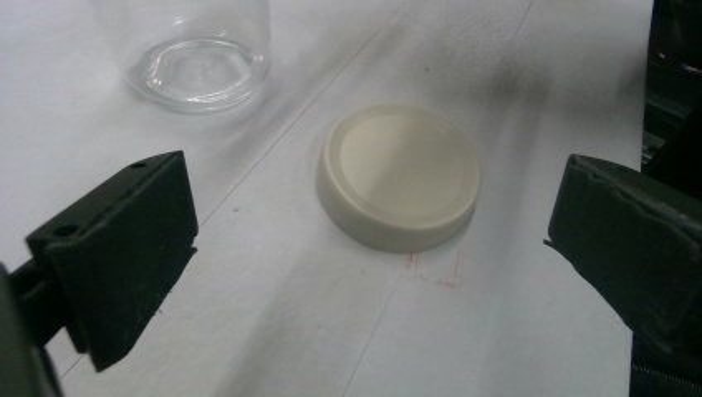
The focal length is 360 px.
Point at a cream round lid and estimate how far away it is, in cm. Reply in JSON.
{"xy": [399, 176], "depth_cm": 17.4}
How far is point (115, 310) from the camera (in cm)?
6.2
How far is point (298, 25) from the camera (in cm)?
25.8
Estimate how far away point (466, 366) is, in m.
0.151
